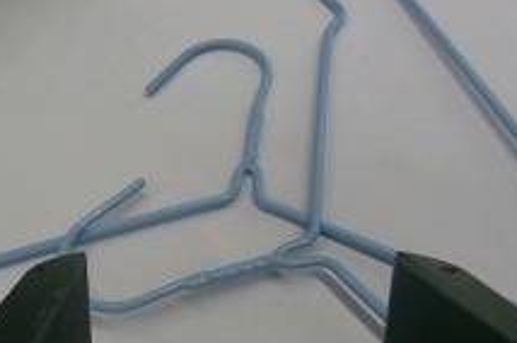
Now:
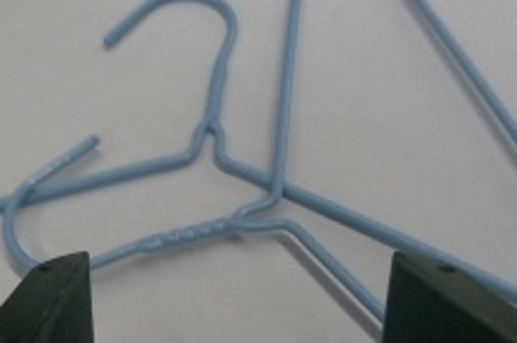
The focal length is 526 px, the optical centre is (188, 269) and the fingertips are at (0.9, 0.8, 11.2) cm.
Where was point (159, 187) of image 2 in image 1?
[202, 227]
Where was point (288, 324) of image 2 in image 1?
out of view
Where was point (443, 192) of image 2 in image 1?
[475, 226]
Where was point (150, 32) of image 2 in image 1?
[190, 80]
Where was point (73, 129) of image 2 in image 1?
[120, 174]
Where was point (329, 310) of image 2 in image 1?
out of view
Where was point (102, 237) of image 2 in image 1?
[149, 276]
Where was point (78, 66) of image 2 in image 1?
[122, 114]
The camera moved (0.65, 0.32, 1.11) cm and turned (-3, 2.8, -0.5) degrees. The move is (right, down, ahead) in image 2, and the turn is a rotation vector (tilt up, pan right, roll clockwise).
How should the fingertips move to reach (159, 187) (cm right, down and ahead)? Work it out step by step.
Match in image 1: (202, 227)
Lens distortion: small
Corrected for the turn = (202, 227) rotated by (3, -2.8, 0.5) degrees = (177, 199)
Disparity in x = 177 - 159 = 18 px
Pixels from centre = 177 - 188 = -11 px
Depth = (focal length * move right - pixels from centre * move ahead) / disparity = (526 * 0.65 - (-11) * 1.11) / 18 = (341.9 - (-12.21)) / 18 = 354.11 / 18 = 19.7 cm
Right of the camera = (x - centre x) * depth / focal length = (159 - 188) * 19.7 / 526 = -1.1 cm
Down from the camera = (y - centre y) * depth / focal length = (187 - 269) * 19.7 / 526 = -3.1 cm
From the fingertips = (right, down, depth) - fingertips = (-1.1, -3.1, 19.7) - (0.9, 0.8, 11.2) = (-2.0, -3.9, 8.5) cm
Is that point where the fingertips would close? no
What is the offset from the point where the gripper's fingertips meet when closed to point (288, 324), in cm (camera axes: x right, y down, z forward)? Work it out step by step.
Match in image 1: out of view, so can't triangulate
Estimated depth: about 17.8 cm
Right of the camera = (x - centre x) * depth / focal length = (288 - 188) * 17.8 / 526 = 3.4 cm
Down from the camera = (y - centre y) * depth / focal length = (324 - 269) * 17.8 / 526 = 1.9 cm
From the fingertips = (right, down, depth) - fingertips = (3.4, 1.9, 17.8) - (0.9, 0.8, 11.2) = (2.5, 1.1, 6.6) cm
Is that point where the fingertips would close? no
